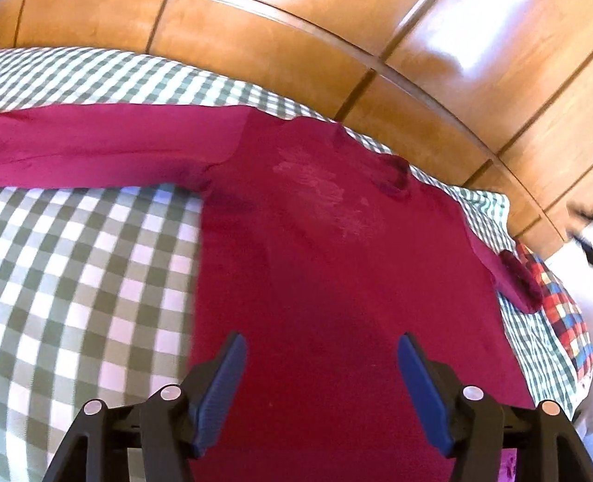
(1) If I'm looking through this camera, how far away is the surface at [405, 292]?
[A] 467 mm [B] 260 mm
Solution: B
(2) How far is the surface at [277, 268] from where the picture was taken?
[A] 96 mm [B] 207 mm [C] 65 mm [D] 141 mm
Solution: B
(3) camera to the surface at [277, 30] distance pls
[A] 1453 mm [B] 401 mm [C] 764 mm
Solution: B
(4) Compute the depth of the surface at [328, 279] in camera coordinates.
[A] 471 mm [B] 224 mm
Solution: B
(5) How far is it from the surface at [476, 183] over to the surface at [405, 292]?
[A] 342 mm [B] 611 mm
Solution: B
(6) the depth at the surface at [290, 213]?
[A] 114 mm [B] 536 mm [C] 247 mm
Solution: C
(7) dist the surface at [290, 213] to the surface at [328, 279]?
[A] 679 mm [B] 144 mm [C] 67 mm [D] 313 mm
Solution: C
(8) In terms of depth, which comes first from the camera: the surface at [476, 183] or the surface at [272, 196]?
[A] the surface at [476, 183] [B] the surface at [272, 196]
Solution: B
